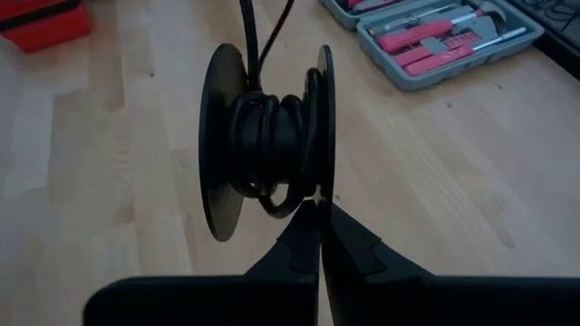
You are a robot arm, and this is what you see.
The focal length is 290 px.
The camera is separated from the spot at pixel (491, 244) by 25.4 centimeters.
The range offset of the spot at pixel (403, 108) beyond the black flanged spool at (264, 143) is 23.3 centimeters.
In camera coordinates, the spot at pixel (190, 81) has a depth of 37.5 centimeters.
